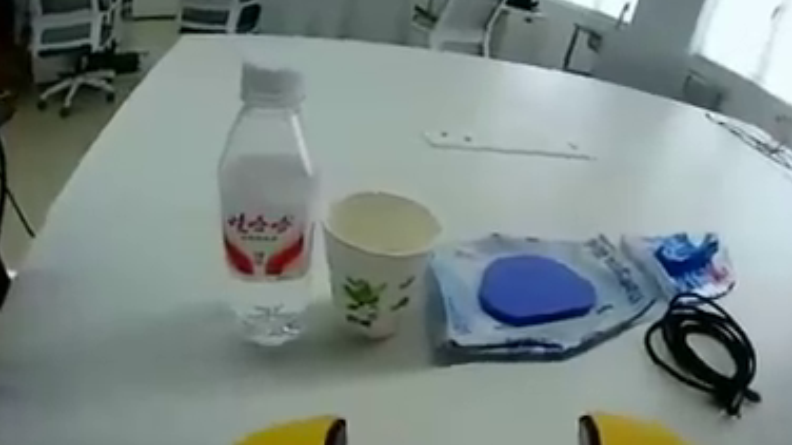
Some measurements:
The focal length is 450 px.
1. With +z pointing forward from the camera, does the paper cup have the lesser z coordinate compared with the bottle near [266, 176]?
no
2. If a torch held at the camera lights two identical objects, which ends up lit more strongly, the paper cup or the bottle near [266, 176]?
the bottle
